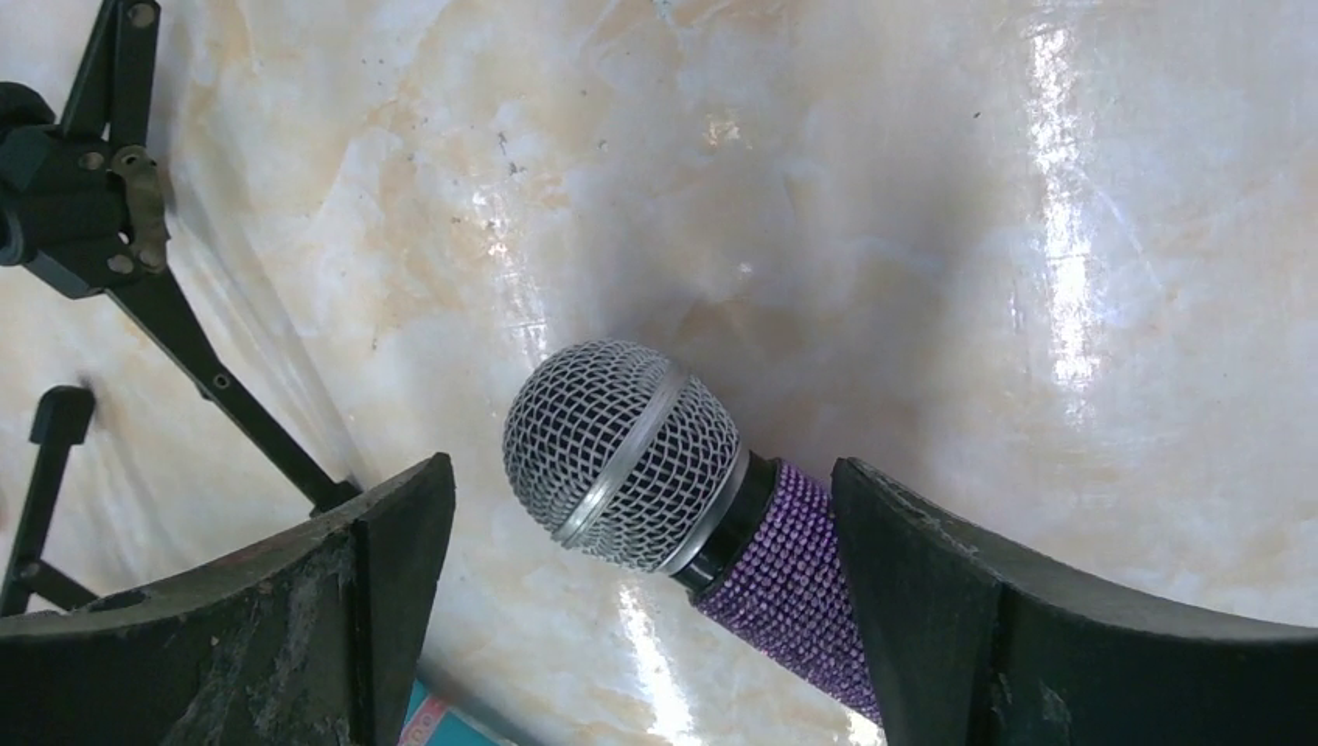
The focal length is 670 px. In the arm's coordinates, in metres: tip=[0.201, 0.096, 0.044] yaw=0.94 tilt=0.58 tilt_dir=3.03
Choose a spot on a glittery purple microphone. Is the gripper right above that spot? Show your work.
Glittery purple microphone: at (638, 477)
Going straight down, the gripper lands at: (641, 470)
Offset right in the image ≈ 0.003 m
Offset up in the image ≈ 0.005 m
Image right, in the arm's axes = (cos(yaw), sin(yaw)) = (cos(0.94), sin(0.94)) = (0.590, 0.808)
Image up, in the arm's axes = (-sin(yaw), cos(yaw)) = (-0.808, 0.590)
Move = offset right · image right + offset up · image up = 0.003 · (0.590, 0.808) + 0.005 · (-0.808, 0.590) = (-0.002, 0.005) m
New position = tip + move = (0.201, 0.096) + (-0.002, 0.005) = (0.199, 0.101) m
Distance to move = √((-0.002)² + 0.005²) = 0.005 m
Lined up (within 0.02 m)? 0.005 < 0.02, so yes
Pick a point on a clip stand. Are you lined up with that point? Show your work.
Clip stand: at (84, 232)
Going straight down, the gripper lands at: (641, 470)
Offset right in the image ≈ -0.150 m
Offset up in the image ≈ 0.044 m
Image right, in the arm's axes = (cos(yaw), sin(yaw)) = (cos(0.94), sin(0.94)) = (0.590, 0.808)
Image up, in the arm's axes = (-sin(yaw), cos(yaw)) = (-0.808, 0.590)
Move = offset right · image right + offset up · image up = -0.150 · (0.590, 0.808) + 0.044 · (-0.808, 0.590) = (-0.124, -0.095) m
New position = tip + move = (0.201, 0.096) + (-0.124, -0.095) = (0.077, 0.001) m
Distance to move = √((-0.124)² + (-0.095)²) = 0.156 m
Lined up (within 0.02 m)? 0.156 ≥ 0.02, so no
